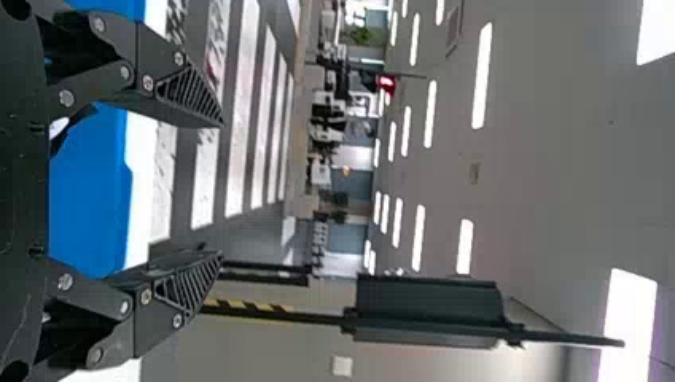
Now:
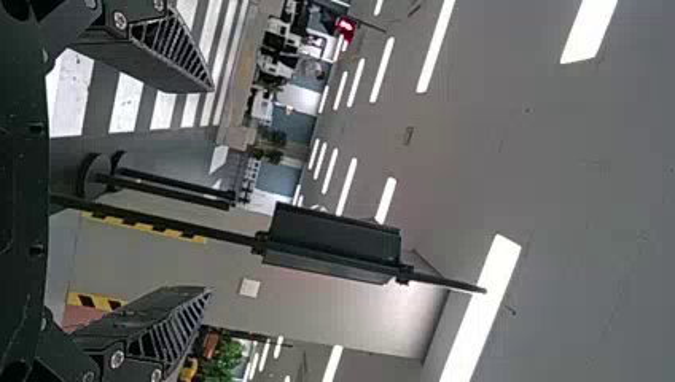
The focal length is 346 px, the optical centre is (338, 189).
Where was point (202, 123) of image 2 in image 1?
[269, 201]
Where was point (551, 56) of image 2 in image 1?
[623, 60]
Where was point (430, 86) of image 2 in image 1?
[486, 120]
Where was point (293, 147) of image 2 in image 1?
[356, 204]
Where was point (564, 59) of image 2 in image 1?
[641, 60]
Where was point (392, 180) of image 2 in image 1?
[467, 223]
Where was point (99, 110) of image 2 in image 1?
[181, 211]
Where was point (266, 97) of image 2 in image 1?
[323, 163]
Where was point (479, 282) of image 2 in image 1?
[608, 332]
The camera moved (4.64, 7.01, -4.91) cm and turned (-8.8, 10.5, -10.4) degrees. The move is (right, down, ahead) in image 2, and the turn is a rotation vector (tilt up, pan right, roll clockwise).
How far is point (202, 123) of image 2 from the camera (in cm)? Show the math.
Match in image 1: (269, 201)
Lens distortion: small
Corrected for the turn = (269, 201) rotated by (8.8, -10.5, 10.4) degrees = (203, 127)
Disparity in y = 127 − 123 = 4 px, too small to triangulate
Estimated depth ≈ 483.9 cm
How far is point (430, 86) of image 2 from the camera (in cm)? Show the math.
Match in image 1: (486, 120)
Lens distortion: small
Corrected for the turn = (486, 120) rotated by (8.8, -10.5, 10.4) degrees = (434, 91)
Disparity in y = 91 − 86 = 5 px, too small to triangulate
Estimated depth ≈ 402.5 cm
